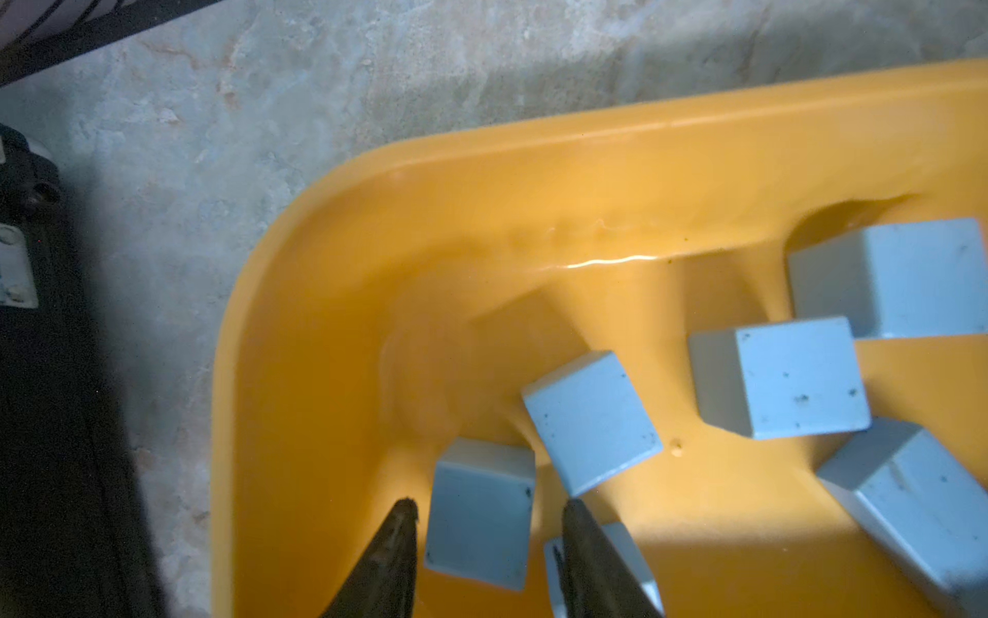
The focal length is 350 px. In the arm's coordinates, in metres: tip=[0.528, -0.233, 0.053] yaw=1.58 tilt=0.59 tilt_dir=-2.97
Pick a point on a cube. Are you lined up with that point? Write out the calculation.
Cube: at (480, 514)
Spot straight below the gripper: (490, 501)
Error right in the image ~ -0.003 m
Error up in the image ~ -0.003 m
Image right, in the arm's axes = (cos(yaw), sin(yaw)) = (cos(1.58), sin(1.58)) = (-0.009, 1.000)
Image up, in the arm's axes = (-sin(yaw), cos(yaw)) = (-1.000, -0.009)
Move = error right * image right + error up * image up = -0.003 * (-0.009, 1.000) + (-0.003) * (-1.000, -0.009) = (0.003, -0.003) m
New position = tip + move = (0.528, -0.233) + (0.003, -0.003) = (0.531, -0.236) m
Length of the move = sqrt(0.003**2 + (-0.003)**2) = 0.004 m
Lined up (within 0.02 m)? 0.004 < 0.02, so yes
